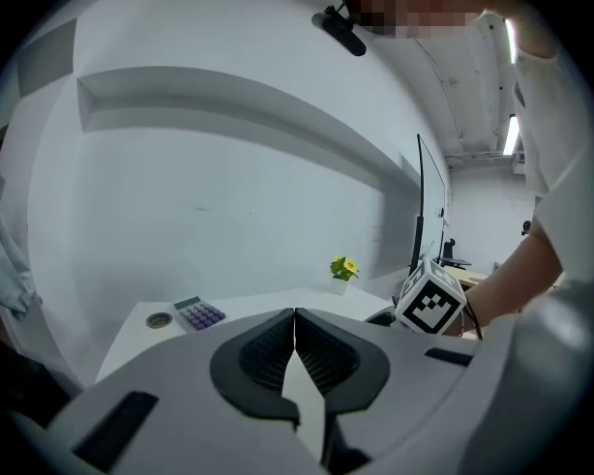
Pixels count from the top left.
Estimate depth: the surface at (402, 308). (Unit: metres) 0.148
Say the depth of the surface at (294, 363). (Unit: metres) 0.241
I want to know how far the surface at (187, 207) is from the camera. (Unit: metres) 0.426
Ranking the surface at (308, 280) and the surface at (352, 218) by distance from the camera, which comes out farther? surface at (352, 218)
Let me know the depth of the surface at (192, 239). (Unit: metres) 0.447
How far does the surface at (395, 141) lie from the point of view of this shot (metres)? 0.776
